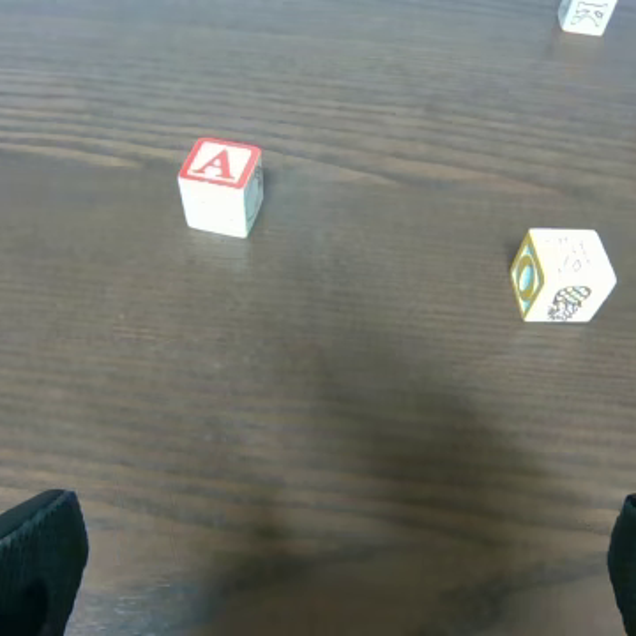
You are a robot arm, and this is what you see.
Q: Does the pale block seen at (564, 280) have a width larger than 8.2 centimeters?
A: nope
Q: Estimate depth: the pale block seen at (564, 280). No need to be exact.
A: 9 inches
